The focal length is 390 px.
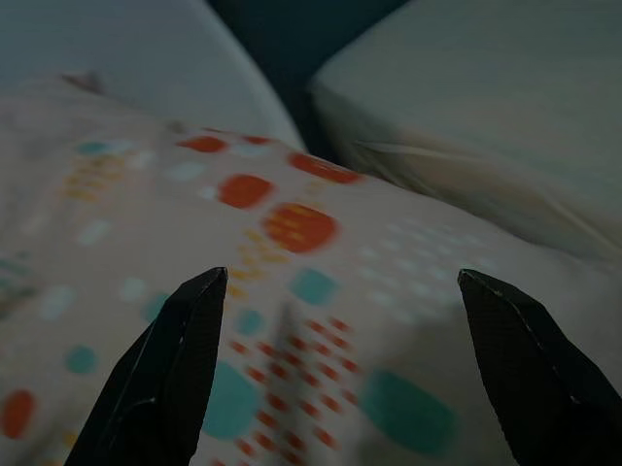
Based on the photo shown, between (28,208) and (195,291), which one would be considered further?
(28,208)

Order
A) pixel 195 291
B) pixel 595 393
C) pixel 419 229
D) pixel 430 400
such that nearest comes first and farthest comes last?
pixel 595 393 → pixel 195 291 → pixel 430 400 → pixel 419 229

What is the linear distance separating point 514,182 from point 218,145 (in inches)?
8.69

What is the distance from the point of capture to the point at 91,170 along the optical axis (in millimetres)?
281

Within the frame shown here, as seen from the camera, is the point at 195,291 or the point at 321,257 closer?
the point at 195,291

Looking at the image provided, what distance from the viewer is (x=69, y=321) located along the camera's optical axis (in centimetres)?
19.6

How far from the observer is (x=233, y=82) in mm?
449

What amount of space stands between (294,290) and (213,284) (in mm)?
79

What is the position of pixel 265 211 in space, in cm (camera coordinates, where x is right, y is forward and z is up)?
(-2.2, 21.1, 0.9)

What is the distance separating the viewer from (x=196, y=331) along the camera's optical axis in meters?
0.085

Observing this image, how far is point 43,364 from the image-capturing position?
0.185m

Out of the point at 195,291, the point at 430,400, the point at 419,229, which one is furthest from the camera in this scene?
the point at 419,229

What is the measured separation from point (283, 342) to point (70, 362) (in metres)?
0.102

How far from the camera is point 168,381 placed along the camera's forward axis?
0.229ft

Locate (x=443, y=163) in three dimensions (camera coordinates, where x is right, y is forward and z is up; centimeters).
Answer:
(12.6, 36.2, 5.9)

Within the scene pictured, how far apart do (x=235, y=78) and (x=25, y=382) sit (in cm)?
36.4

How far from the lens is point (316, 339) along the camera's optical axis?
162 mm

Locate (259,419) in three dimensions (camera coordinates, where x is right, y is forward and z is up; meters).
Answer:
(-0.018, 0.150, -0.074)

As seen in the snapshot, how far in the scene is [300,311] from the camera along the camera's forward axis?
0.169 m

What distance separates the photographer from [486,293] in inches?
3.85

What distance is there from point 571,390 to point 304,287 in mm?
118

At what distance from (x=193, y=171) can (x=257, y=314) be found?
0.386ft
